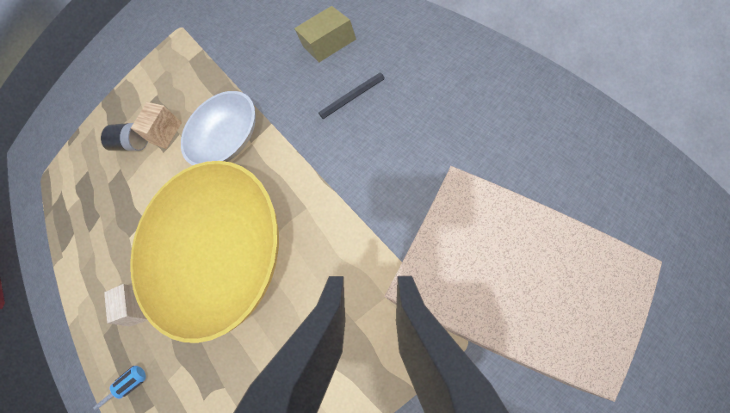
viewer distance to the bowl at (x=204, y=251) - 292 mm.
depth of the box at (x=531, y=283) - 177 mm.
point (x=475, y=38) z distance from camera - 322 mm.
the block at (x=123, y=306) camera range - 260 mm.
the bowl at (x=204, y=251) → the box at (x=531, y=283) length - 258 mm.
estimated depth of the screwdriver at (x=124, y=385) - 248 mm.
point (x=238, y=294) or point (x=360, y=98) in front - Point (x=238, y=294).
point-to-point distance the screwdriver at (x=124, y=385)–the block at (x=123, y=306) - 75 mm.
